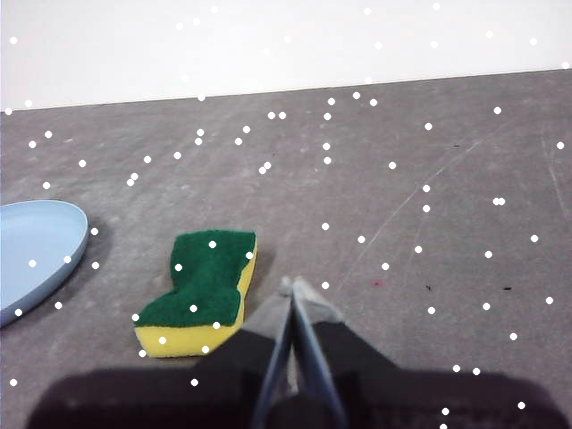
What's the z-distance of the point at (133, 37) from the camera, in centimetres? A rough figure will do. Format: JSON {"answer_cm": 75}
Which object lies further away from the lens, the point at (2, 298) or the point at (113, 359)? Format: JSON {"answer": "point at (2, 298)"}
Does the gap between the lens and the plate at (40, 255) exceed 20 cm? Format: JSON {"answer": true}
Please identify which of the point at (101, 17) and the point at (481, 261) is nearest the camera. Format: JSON {"answer": "point at (481, 261)"}
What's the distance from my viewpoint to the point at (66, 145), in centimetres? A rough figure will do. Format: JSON {"answer_cm": 65}
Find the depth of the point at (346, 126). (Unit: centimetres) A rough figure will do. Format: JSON {"answer_cm": 57}
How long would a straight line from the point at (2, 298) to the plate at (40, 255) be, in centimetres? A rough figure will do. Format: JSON {"answer_cm": 6}
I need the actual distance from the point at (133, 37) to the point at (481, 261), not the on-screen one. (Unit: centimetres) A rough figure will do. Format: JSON {"answer_cm": 72}
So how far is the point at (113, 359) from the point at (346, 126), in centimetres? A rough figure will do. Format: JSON {"answer_cm": 42}
